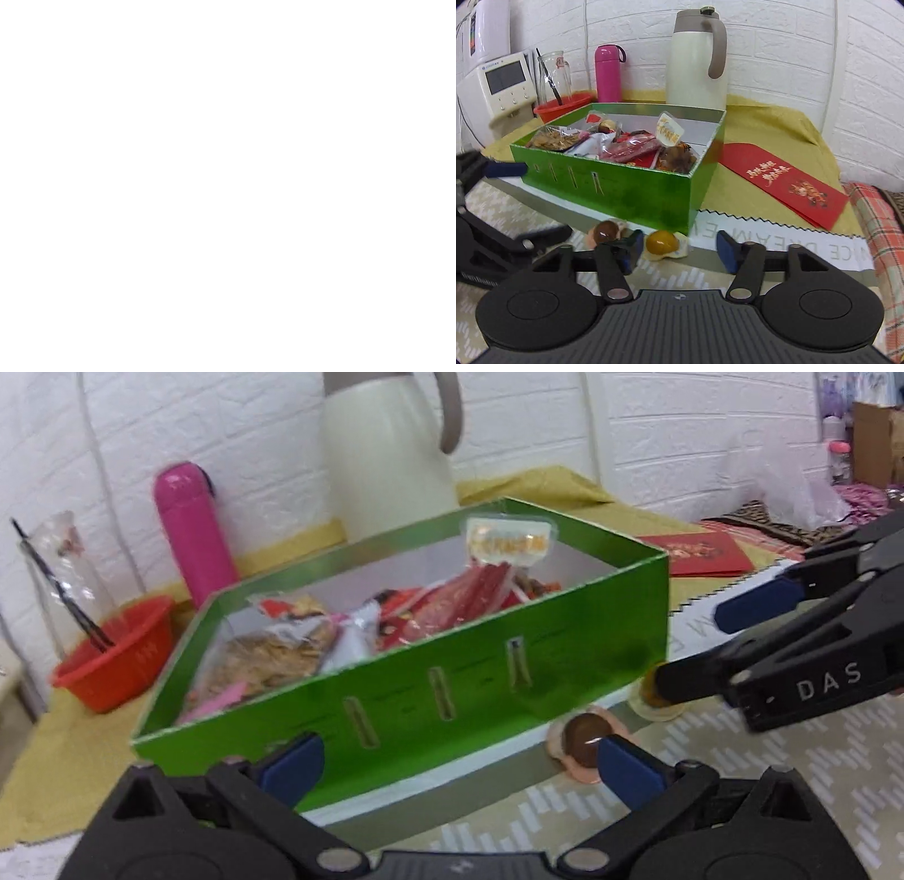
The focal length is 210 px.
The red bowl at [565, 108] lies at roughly 437mm from the camera.
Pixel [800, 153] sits 357mm from the camera.
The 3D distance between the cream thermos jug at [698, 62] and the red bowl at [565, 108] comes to 335mm.
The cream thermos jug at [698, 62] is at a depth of 340mm.
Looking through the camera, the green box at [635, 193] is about 183mm away.
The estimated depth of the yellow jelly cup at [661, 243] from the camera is 175mm.
